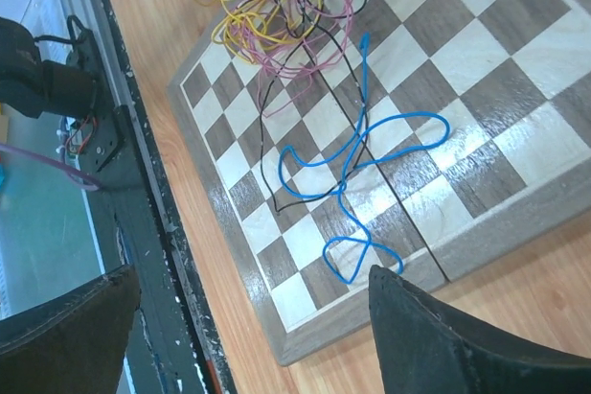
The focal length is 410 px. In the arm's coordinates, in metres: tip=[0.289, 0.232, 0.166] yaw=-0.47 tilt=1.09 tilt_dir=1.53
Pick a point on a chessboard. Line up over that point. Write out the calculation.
Chessboard: at (552, 101)
Going straight down, the gripper lands at: (390, 266)
Error right in the image: about 0.085 m
Error up in the image: about 0.081 m
Image right, in the arm's axes = (cos(yaw), sin(yaw)) = (cos(-0.47), sin(-0.47)) = (0.892, -0.453)
Image up, in the arm's axes = (-sin(yaw), cos(yaw)) = (0.453, 0.892)
Move = error right * image right + error up * image up = 0.085 * (0.892, -0.453) + 0.081 * (0.453, 0.892) = (0.113, 0.034) m
New position = tip + move = (0.289, 0.232) + (0.113, 0.034) = (0.402, 0.266) m
Length of the move = sqrt(0.113^2 + 0.034^2) = 0.118 m
Already lined up (within 0.02 m)? 0.118 >= 0.02, so no
